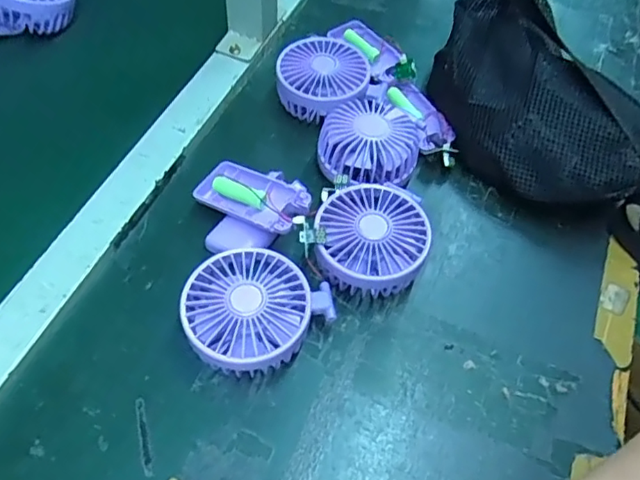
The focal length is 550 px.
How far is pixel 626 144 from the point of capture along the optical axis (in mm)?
435

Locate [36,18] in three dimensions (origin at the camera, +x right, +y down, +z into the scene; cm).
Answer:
(-28.3, -22.1, 55.5)

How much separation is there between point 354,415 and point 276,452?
2.25 inches

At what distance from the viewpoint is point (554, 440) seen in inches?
14.72

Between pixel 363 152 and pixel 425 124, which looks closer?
pixel 363 152

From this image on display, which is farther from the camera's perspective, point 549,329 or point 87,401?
point 549,329

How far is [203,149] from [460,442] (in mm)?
324

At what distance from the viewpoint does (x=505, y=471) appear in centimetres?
36.1

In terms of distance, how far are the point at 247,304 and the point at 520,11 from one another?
0.384 meters

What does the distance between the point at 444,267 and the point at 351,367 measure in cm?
11.7

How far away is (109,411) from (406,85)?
38.9 cm

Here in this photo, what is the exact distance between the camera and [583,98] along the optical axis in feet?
1.486

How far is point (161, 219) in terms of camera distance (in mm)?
466

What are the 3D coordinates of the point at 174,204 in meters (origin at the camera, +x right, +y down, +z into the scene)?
(-0.124, -0.030, 0.474)

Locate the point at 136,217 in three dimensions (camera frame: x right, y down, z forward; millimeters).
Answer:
(-151, -18, 459)

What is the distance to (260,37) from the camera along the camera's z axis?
584 mm

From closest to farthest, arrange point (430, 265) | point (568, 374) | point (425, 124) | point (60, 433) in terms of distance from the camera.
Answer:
point (60, 433) < point (568, 374) < point (430, 265) < point (425, 124)

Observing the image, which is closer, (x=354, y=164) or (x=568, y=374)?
(x=568, y=374)

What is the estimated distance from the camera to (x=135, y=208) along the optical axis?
461 millimetres

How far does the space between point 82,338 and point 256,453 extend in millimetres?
151

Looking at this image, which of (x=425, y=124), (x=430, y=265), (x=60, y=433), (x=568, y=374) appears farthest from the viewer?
(x=425, y=124)

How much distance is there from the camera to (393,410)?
382mm

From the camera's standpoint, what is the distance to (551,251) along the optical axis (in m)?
0.472
